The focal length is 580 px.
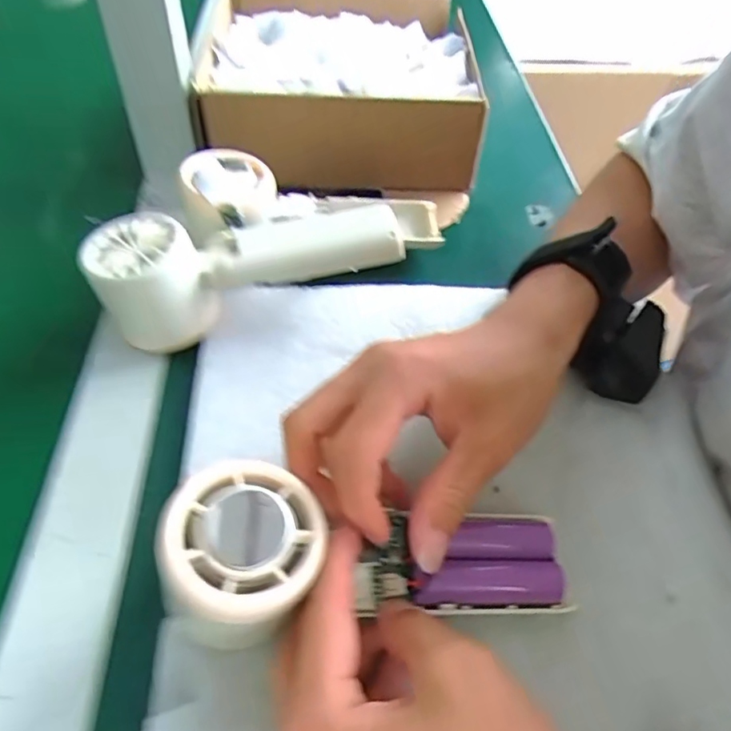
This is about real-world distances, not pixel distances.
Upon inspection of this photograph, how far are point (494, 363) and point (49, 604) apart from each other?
0.21 meters

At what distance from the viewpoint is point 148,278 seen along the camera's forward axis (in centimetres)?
30.0

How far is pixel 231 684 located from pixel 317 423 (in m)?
0.10

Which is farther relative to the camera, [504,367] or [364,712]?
[504,367]

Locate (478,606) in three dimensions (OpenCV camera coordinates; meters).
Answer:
(0.046, 0.098, 0.231)

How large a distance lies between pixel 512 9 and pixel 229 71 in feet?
2.82

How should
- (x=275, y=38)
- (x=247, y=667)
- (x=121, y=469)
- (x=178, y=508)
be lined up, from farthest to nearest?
(x=275, y=38) → (x=121, y=469) → (x=247, y=667) → (x=178, y=508)

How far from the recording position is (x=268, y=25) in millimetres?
491

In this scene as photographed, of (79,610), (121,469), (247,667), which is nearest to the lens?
(247,667)

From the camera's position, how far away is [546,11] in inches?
42.88

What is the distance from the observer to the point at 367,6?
0.53m

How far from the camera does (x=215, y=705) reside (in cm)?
21.7

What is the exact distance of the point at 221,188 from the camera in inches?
13.78

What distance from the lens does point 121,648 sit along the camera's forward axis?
9.56 inches

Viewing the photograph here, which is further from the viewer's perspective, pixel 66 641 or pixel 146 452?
pixel 146 452

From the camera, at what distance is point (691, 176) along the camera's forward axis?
11.60 inches

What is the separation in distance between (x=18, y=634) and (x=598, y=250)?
12.53 inches

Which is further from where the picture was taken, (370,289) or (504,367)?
(370,289)

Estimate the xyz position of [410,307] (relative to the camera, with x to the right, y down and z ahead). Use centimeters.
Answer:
(2.8, -3.6, 35.9)

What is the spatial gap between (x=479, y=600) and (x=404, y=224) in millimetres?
259

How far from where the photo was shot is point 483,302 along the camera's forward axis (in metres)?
0.37

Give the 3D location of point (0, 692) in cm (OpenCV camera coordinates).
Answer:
(-13.9, 12.5, 22.6)

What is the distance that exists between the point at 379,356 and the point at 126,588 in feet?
0.50
